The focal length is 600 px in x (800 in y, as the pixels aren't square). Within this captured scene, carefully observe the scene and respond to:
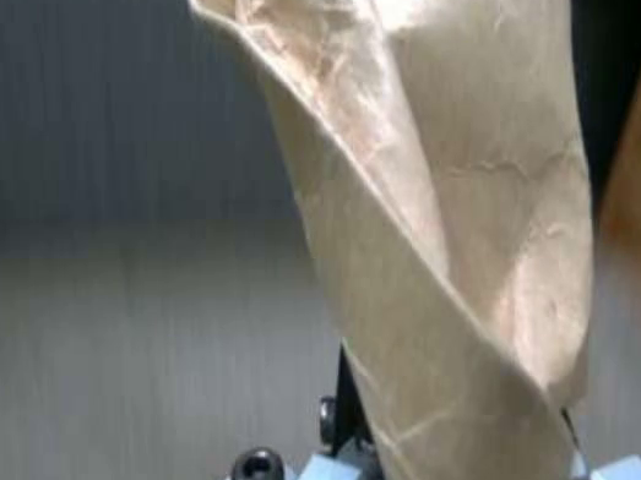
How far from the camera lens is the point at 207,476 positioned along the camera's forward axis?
1.044ft

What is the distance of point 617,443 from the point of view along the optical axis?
0.360m

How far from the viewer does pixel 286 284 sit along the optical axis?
17.00 inches

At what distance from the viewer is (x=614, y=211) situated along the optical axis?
1.610 ft

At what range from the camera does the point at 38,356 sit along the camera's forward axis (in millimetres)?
356

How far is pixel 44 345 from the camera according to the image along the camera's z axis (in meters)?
0.363

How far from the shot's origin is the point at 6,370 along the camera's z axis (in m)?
0.346
